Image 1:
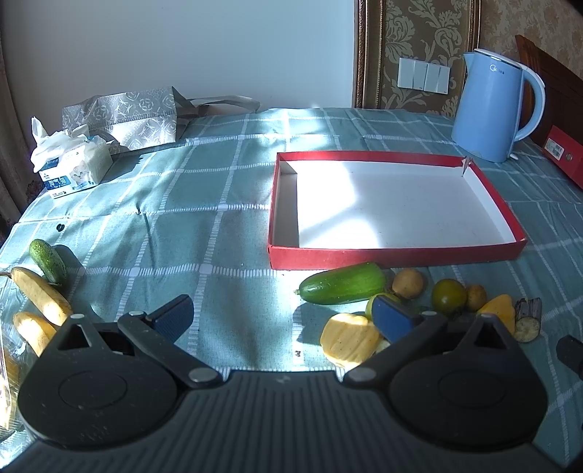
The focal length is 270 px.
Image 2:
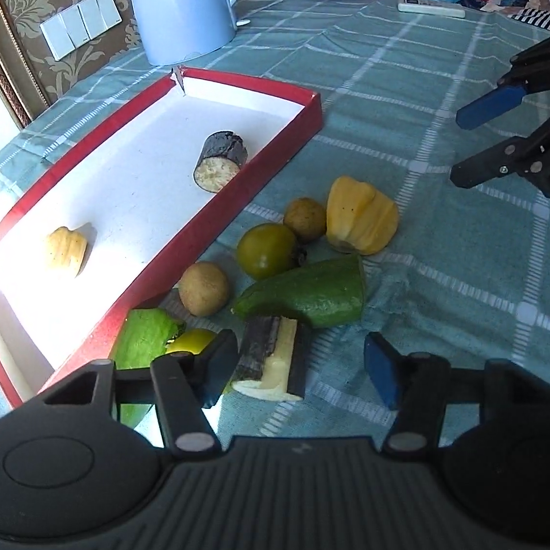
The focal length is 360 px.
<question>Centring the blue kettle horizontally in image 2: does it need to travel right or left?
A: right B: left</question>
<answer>A</answer>
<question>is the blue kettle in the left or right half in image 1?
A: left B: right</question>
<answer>B</answer>
